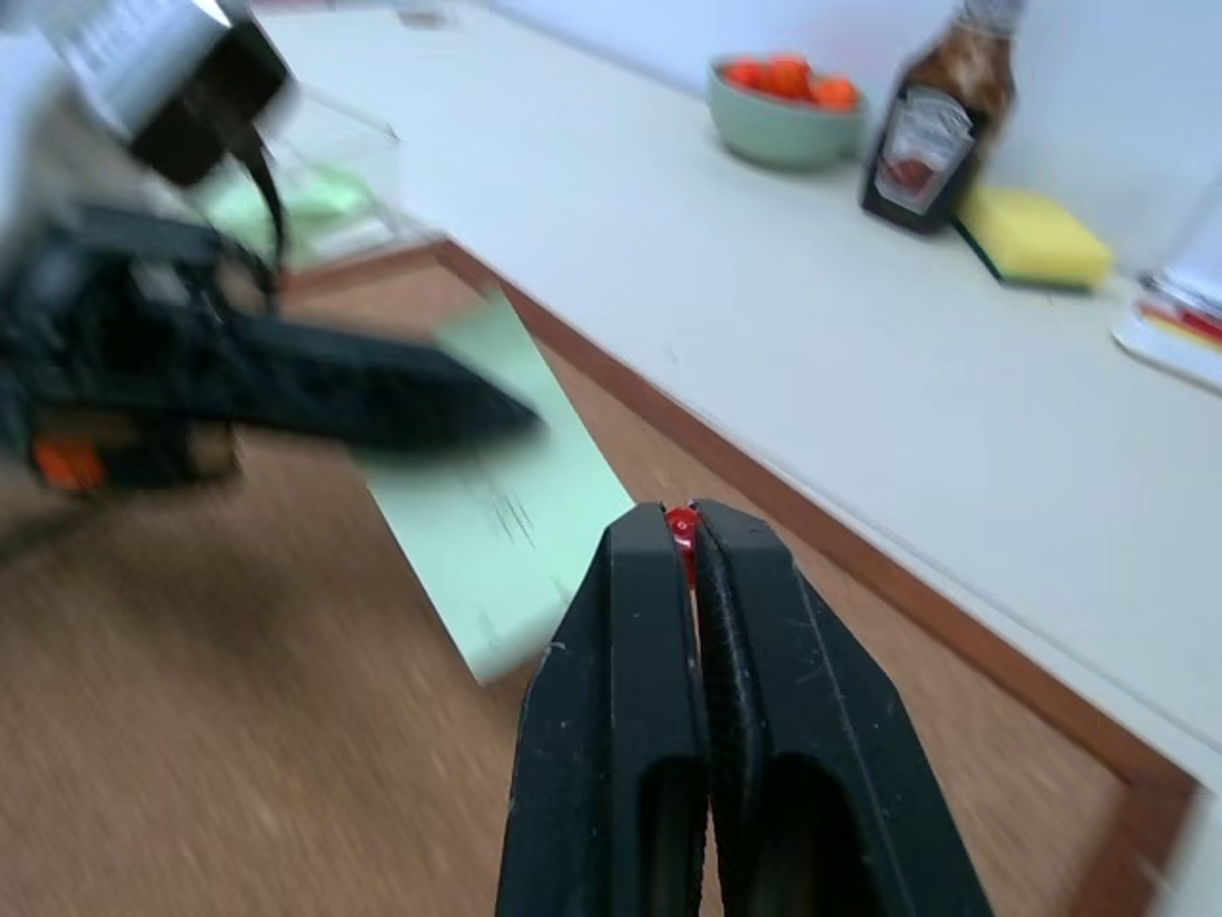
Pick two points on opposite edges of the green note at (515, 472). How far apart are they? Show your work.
Actual size ≈ 5.1 cm
Edges: (400, 544), (585, 429)
Apparent size = √((585 - 400)² + (544 - 429)²) = 218 px
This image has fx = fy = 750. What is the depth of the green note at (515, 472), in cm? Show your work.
Depth = focal length × actual size / apparent size = 750 × 5.1 / 218 = 17.5 cm
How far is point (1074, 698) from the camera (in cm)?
23.3
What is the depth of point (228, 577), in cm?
22.5
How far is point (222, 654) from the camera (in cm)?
20.6
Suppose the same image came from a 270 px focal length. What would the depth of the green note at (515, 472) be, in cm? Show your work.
Depth = focal length × actual size / apparent size = 270 × 5.1 / 218 = 6.3 cm
